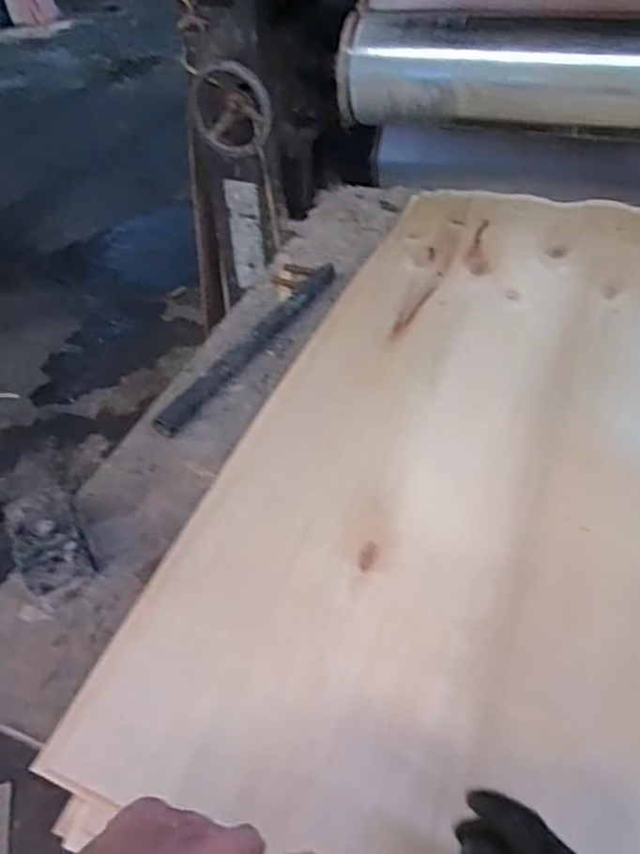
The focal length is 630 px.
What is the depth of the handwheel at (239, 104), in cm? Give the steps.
Edge pixels: (231, 60), (231, 158)
Actual size ≈ 18.4 cm
Size in the image = 158 − 60 = 98 px
Depth = focal length × actual size ÷ size in the image = 630 × 18.4 ÷ 98 = 118.3 cm
